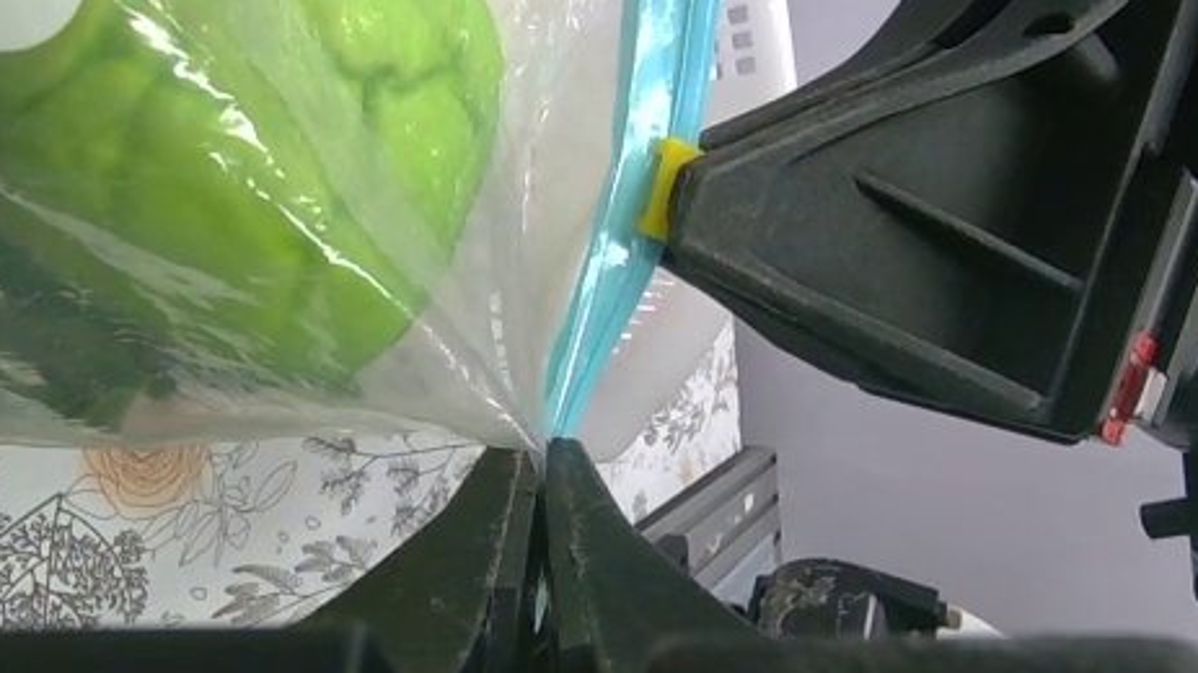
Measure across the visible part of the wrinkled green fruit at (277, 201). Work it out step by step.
Actual size ≈ 4.9 cm
Edges: (70, 26), (413, 317)
Apparent size = √((413 − 70)² + (317 − 26)²) = 450 px
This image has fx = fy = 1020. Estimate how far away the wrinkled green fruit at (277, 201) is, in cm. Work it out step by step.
Distance = focal length × actual size / apparent size = 1020 × 4.9 / 450 = 11.1 cm
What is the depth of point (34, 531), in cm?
23.0
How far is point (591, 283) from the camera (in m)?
0.136
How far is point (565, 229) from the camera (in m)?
0.133
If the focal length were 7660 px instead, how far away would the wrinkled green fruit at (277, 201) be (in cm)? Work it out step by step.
Distance = focal length × actual size / apparent size = 7660 × 4.9 / 450 = 83.4 cm
